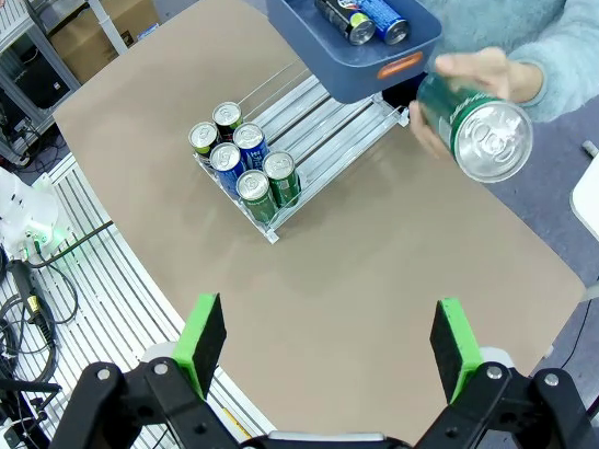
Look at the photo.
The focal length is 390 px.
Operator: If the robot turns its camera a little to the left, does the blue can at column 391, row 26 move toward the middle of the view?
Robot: no
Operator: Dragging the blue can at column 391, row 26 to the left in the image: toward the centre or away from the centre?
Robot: toward the centre
